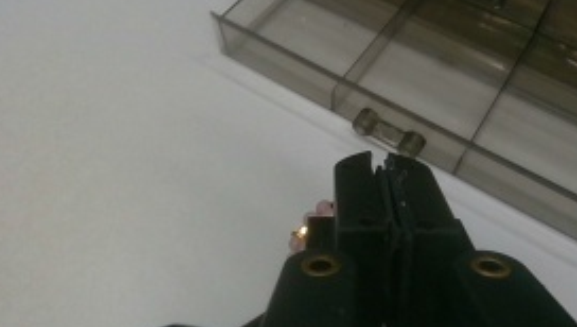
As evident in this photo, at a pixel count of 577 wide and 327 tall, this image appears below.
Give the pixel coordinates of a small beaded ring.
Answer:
[323, 209]

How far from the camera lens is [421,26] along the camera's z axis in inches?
10.89

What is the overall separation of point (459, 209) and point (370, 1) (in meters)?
0.151

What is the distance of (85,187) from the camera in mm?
233

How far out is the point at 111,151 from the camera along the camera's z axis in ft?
0.797

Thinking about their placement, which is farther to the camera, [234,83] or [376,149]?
[234,83]

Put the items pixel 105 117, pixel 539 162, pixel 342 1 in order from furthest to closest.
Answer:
pixel 342 1, pixel 105 117, pixel 539 162

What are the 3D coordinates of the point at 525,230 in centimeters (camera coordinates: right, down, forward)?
(11.1, 3.2, 20.7)

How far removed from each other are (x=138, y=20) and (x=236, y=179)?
0.133m

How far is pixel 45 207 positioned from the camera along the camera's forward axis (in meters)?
0.228

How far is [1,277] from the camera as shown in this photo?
21.1 cm

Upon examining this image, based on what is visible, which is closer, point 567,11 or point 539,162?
point 567,11

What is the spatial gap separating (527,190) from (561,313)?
0.156 m

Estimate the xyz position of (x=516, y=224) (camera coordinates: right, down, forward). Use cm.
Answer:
(10.8, 2.9, 20.9)

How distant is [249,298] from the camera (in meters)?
0.199

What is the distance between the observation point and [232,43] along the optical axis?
259 mm

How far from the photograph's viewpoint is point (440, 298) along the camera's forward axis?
3.03 inches

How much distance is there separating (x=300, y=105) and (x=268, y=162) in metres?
0.040
